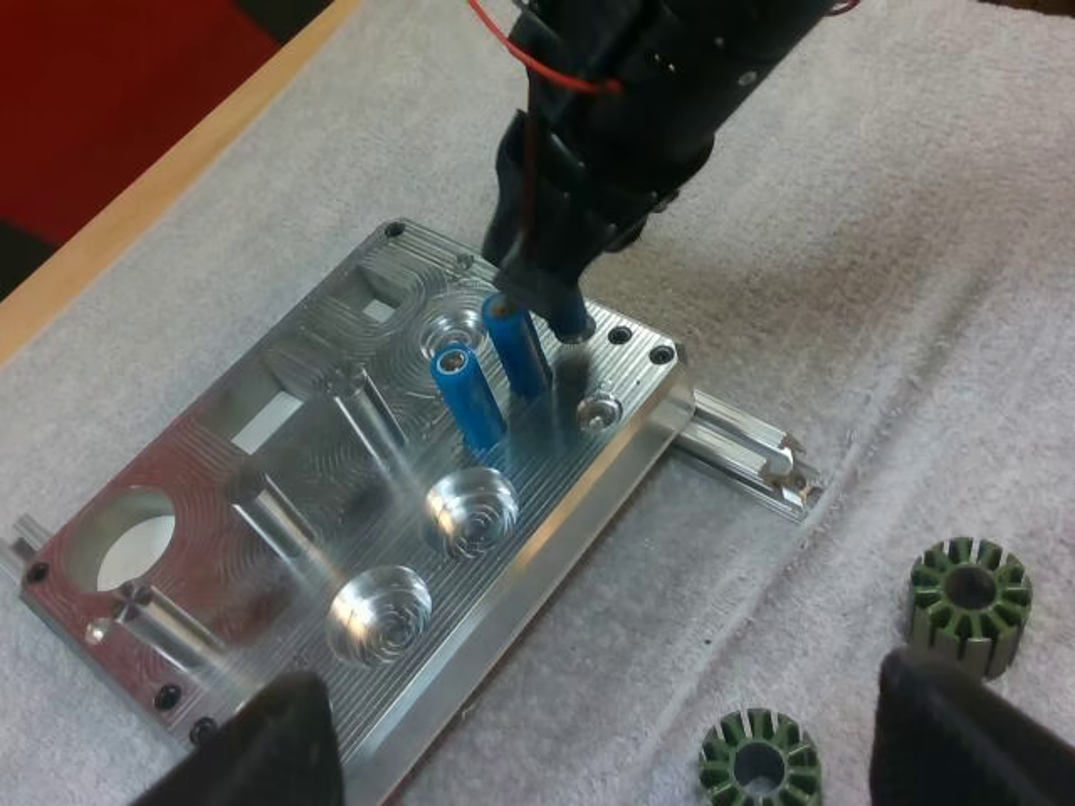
* **the smooth blue cylinder @ <457, 370> - width (mm):** 18
* **the smooth blue cylinder @ <457, 370> z distance from camera (mm):** 382
